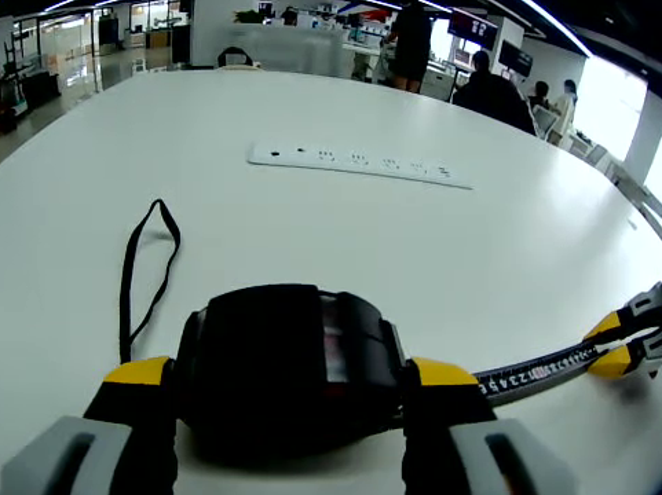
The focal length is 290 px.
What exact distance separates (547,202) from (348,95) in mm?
493

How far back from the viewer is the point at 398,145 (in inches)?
16.57

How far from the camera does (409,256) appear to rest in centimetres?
23.5

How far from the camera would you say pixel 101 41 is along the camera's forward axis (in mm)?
3282

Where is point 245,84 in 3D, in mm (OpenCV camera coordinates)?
(-190, -373, 572)

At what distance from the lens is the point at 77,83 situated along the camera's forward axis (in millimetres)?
2659

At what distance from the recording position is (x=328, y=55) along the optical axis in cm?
83.0

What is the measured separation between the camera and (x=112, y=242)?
182mm

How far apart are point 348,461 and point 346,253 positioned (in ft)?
0.485

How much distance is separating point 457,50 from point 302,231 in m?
3.687

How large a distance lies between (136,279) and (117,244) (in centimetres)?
4.4

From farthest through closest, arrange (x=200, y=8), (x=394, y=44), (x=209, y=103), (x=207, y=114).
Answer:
(x=200, y=8), (x=394, y=44), (x=209, y=103), (x=207, y=114)

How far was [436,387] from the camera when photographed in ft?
0.282

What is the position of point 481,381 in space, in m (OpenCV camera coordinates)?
(0.095, 0.084, 0.150)

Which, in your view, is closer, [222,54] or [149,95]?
[149,95]

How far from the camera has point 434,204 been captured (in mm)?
308

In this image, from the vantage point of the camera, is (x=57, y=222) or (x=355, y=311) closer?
(x=355, y=311)

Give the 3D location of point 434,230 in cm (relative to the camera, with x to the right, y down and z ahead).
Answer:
(10.0, -1.6, 26.9)

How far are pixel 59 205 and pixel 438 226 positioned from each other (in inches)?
15.17

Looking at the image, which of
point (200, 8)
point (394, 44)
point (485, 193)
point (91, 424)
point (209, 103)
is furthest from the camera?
point (200, 8)

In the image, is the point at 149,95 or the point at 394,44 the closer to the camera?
the point at 149,95

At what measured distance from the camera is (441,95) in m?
2.826

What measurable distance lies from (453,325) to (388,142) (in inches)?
12.44
